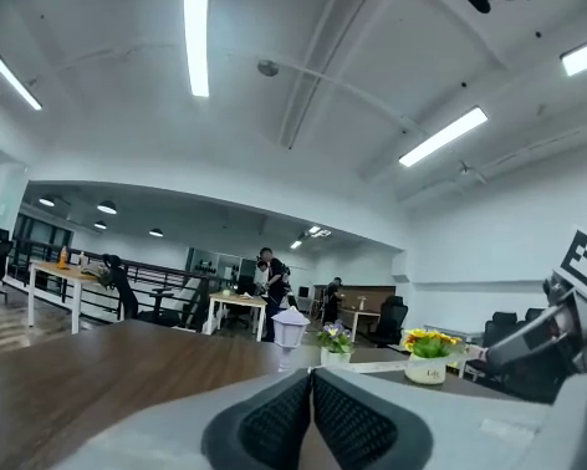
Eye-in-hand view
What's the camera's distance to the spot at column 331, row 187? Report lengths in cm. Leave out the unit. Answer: 323.0
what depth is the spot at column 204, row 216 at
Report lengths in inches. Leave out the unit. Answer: 182.2
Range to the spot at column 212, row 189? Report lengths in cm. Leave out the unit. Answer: 278.5
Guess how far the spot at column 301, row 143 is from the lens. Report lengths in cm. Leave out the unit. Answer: 311.8
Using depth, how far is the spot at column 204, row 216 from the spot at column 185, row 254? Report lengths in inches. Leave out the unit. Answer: 41.3
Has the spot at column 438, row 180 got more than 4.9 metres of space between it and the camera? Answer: no
